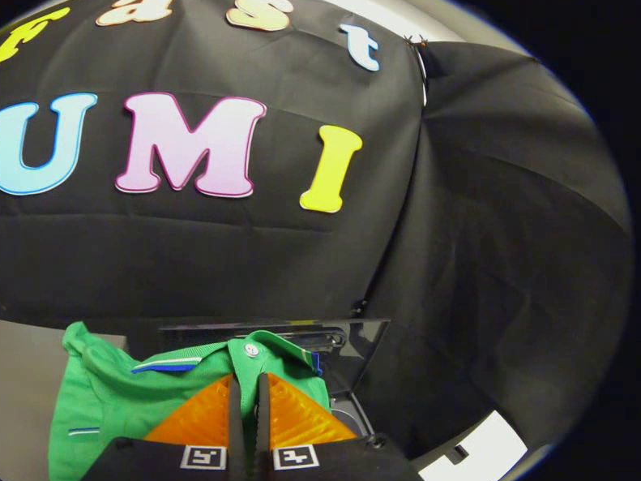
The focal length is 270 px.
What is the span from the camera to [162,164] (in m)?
0.54

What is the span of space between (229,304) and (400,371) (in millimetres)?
710

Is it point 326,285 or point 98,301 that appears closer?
point 98,301

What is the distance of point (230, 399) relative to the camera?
0.306 feet

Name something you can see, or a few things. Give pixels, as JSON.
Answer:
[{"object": "green polo shirt", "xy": [109, 395]}, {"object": "dark notch", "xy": [460, 454]}]

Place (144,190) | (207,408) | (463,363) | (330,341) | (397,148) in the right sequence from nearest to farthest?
(207,408), (330,341), (144,190), (463,363), (397,148)

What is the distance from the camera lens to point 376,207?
907 millimetres

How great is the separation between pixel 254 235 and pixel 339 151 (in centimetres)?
39.1

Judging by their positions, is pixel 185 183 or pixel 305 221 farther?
pixel 305 221

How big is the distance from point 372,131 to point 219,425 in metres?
0.91

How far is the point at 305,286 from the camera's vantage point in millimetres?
875

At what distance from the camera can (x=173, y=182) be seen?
0.57m

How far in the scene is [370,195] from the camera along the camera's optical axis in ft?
2.88

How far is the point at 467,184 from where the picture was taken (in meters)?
0.78

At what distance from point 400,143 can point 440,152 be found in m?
0.15

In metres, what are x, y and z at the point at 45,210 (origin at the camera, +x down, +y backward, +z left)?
(-0.119, -0.388, 0.658)

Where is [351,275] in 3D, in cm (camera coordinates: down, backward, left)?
(14.1, -95.5, -11.5)

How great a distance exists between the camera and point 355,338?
413 mm
